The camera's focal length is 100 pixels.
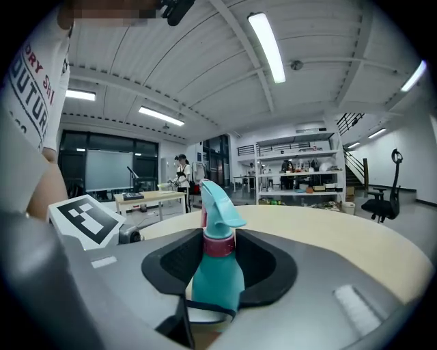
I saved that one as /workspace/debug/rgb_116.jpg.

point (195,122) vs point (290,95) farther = Point (195,122)
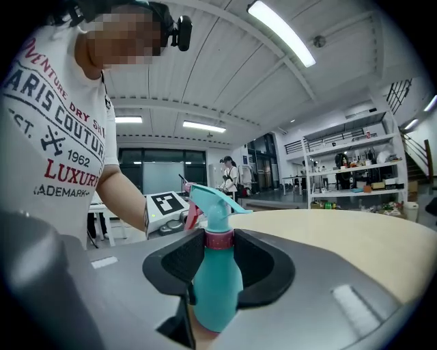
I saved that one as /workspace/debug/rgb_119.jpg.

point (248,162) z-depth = 17.1 feet
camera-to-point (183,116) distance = 8.3 feet
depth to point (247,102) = 7.0 feet
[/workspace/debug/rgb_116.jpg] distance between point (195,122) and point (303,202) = 12.8 feet
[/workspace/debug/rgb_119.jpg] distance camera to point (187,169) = 14.1 feet
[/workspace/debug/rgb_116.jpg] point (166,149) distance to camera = 12.8 feet
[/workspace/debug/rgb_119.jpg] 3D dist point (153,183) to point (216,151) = 9.8 feet
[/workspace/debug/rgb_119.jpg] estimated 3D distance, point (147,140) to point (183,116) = 6.0 feet
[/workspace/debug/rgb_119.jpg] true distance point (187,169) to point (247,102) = 10.8 feet
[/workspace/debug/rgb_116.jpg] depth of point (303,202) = 6.7 feet
